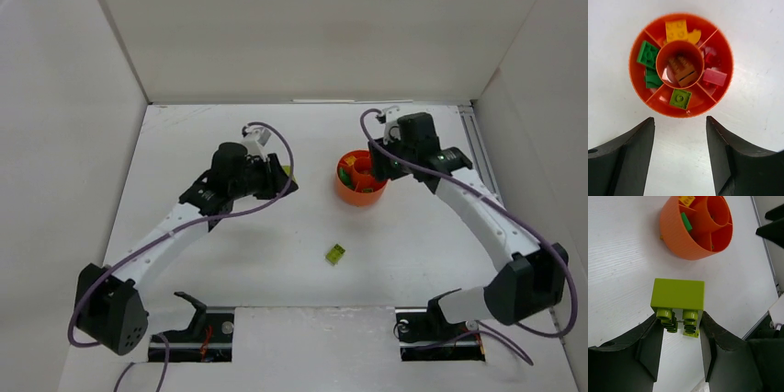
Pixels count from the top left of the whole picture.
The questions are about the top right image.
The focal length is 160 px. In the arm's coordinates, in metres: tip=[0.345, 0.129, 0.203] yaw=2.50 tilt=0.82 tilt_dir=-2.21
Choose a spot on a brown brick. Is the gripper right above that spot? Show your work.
Brown brick: pixel (683, 70)
Spot straight below the gripper: (683, 107)
Offset right in the picture ~ 0.003 m
Offset up in the picture ~ 0.057 m
Picture right, in the arm's axes = (cos(yaw), sin(yaw)) = (cos(2.50), sin(2.50)) = (-0.801, 0.598)
Picture up, in the arm's axes = (-sin(yaw), cos(yaw)) = (-0.598, -0.801)
Move = offset right * picture right + offset up * picture up = 0.003 * (-0.801, 0.598) + 0.057 * (-0.598, -0.801) = (-0.036, -0.044) m
Goal = tip + move = (0.345, 0.129) + (-0.036, -0.044) = (0.309, 0.085) m
Length of the move = sqrt((-0.036)**2 + (-0.044)**2) = 0.057 m
Lined up (within 0.02 m)? 0.057 >= 0.02, so no
